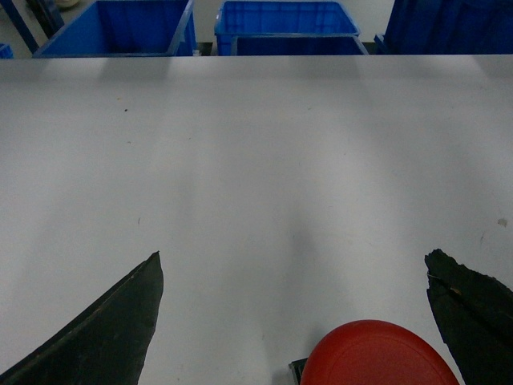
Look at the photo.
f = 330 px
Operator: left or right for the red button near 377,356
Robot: right
